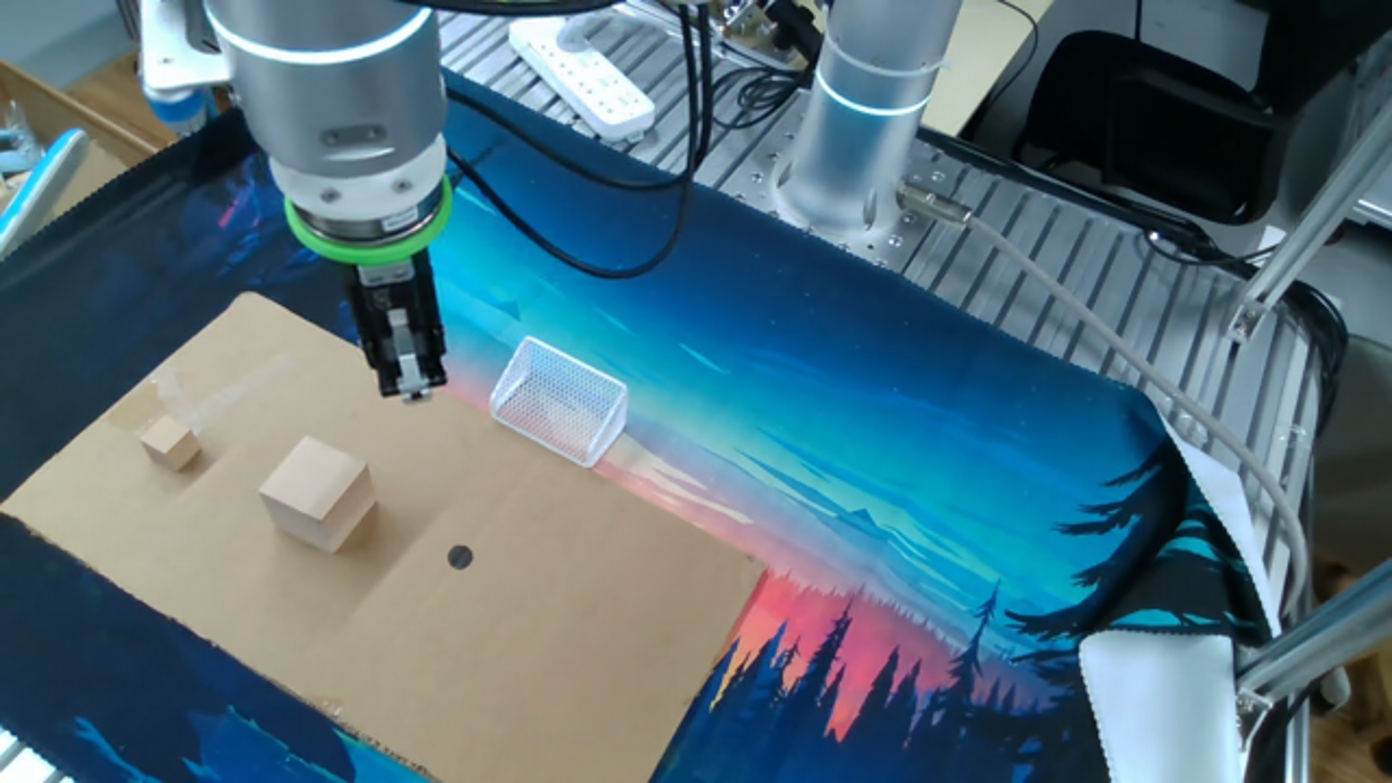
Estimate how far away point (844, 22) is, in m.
0.971
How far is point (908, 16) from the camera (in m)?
0.931
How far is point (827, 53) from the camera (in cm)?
101.8
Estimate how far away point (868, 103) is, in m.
1.010
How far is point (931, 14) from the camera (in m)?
0.931
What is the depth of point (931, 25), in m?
0.941
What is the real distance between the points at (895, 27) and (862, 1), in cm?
4.0
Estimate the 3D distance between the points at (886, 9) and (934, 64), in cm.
8.8
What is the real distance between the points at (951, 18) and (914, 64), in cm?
5.3
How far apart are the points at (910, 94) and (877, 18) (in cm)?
9.4
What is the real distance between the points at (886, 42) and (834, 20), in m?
0.068
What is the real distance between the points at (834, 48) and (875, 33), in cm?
5.8
